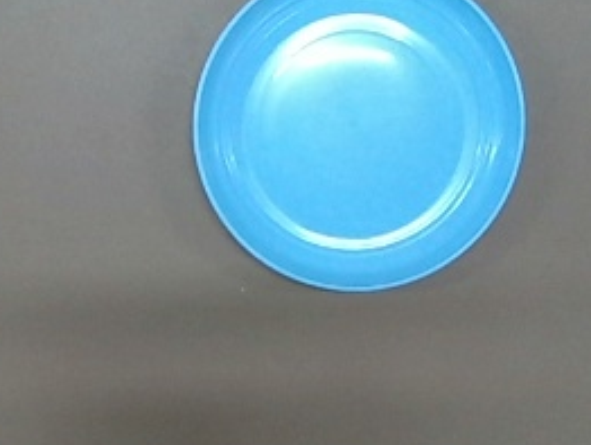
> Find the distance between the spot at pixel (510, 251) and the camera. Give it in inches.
22.2 inches
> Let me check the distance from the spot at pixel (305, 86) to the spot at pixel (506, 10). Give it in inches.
5.2 inches
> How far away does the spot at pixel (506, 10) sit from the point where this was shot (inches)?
21.5 inches
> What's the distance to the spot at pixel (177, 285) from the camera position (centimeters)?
55.4 centimeters
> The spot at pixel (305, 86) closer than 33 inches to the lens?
yes
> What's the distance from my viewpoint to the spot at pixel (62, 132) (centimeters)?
53.7 centimeters
